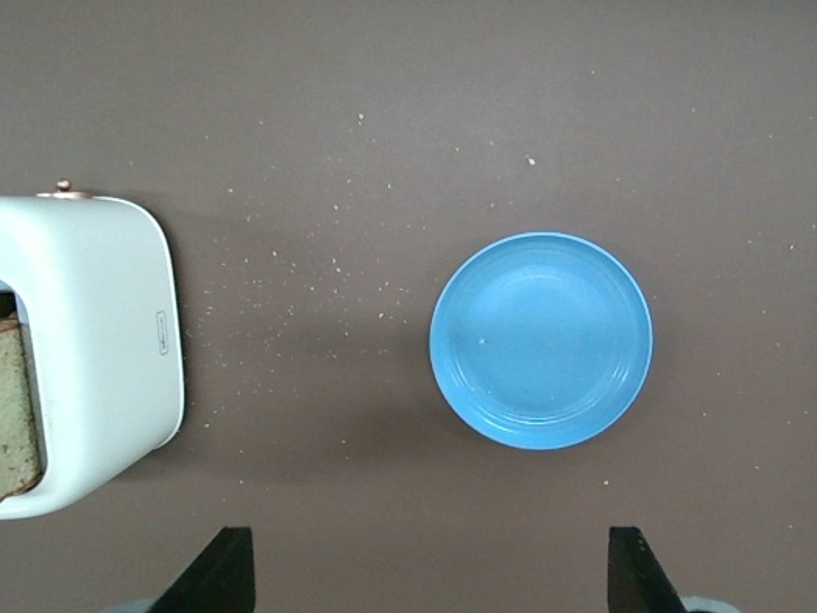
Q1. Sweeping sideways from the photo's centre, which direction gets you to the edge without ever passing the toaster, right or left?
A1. Right

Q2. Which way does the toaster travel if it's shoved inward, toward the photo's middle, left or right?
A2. Right

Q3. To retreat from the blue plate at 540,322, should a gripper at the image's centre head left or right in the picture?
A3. Left

